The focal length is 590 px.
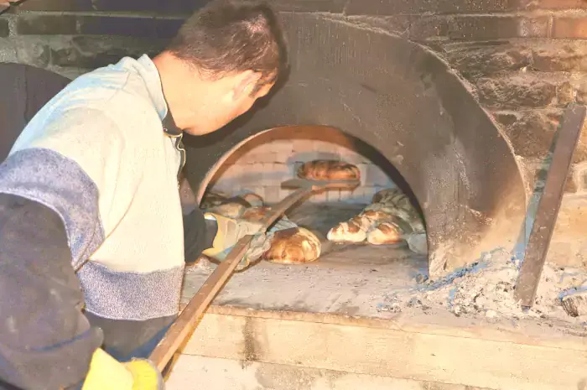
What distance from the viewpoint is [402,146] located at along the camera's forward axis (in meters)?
2.38

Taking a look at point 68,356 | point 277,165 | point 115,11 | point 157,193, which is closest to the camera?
point 68,356

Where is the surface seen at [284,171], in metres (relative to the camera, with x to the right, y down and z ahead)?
(-0.06, -0.15, 3.76)

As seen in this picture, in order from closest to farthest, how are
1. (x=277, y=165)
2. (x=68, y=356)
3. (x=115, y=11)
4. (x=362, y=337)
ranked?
(x=68, y=356)
(x=362, y=337)
(x=115, y=11)
(x=277, y=165)

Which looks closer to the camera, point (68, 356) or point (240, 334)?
point (68, 356)

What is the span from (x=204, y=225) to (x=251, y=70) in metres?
0.78

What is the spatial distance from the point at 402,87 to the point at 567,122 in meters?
0.60

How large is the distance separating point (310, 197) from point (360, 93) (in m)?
1.52

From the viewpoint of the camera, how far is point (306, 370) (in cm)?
223

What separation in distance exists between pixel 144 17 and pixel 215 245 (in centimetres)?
101

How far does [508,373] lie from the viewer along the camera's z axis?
1978 mm

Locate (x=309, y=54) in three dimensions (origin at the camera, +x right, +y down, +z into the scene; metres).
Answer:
(0.07, -0.56, 2.35)

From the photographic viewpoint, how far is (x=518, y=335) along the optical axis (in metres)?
1.94

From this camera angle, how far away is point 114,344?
4.87ft

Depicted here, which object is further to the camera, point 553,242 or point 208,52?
point 553,242

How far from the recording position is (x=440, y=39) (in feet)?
7.22

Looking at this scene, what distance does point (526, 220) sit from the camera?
230cm

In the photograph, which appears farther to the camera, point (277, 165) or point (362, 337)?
point (277, 165)

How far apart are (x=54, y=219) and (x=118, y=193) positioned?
0.57 ft

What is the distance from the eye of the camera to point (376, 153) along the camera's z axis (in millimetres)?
3664

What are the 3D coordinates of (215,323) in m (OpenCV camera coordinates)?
(-0.29, 0.49, 2.23)

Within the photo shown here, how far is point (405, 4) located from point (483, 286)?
1083 mm

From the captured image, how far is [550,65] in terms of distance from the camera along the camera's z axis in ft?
7.06
